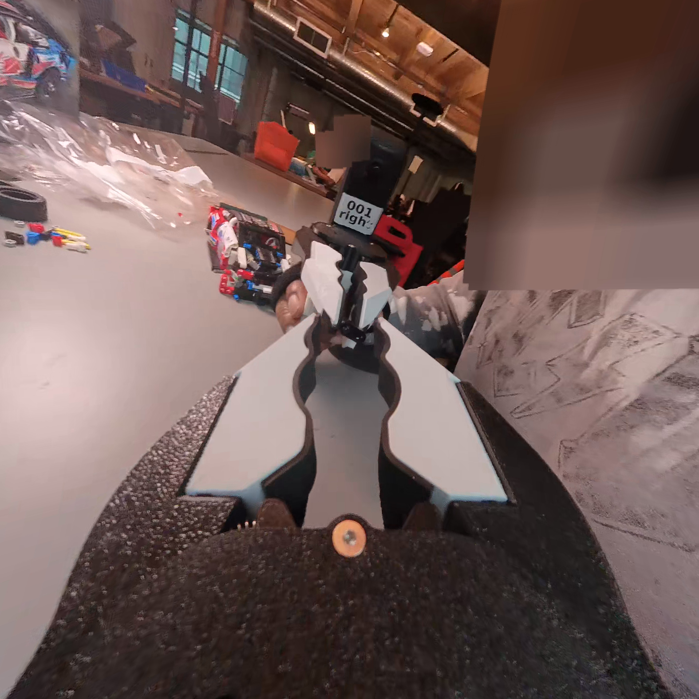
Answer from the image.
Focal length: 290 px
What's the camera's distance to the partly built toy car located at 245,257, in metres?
~0.417 m
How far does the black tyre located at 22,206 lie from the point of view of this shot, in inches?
~12.7 in
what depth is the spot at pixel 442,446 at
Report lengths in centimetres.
~7.3 cm
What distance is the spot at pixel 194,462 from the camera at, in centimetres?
~6.8 cm
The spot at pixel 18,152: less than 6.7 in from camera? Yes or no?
no
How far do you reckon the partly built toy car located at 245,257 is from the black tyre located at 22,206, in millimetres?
~233 mm
